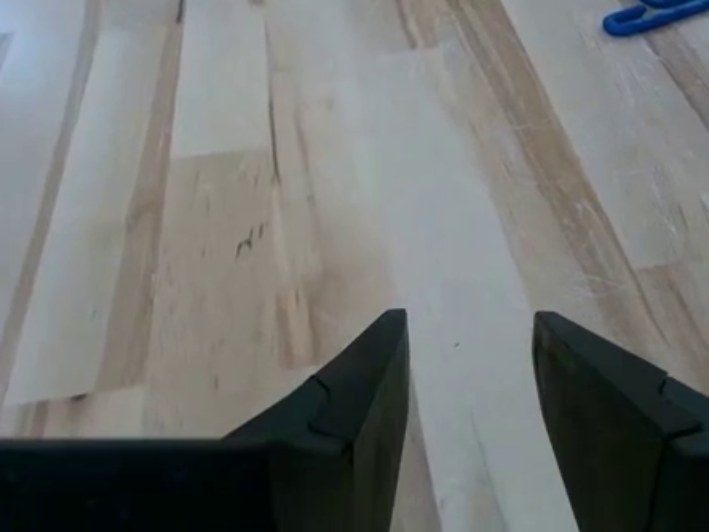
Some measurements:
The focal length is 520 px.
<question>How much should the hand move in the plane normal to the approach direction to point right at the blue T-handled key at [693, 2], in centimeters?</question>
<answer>14.5 centimeters right, then 8.4 centimeters up.</answer>
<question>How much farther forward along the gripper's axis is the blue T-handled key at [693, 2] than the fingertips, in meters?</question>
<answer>0.233 meters.</answer>
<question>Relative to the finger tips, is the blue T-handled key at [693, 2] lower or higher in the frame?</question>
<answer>Higher.</answer>
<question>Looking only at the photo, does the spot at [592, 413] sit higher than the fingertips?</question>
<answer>No.</answer>
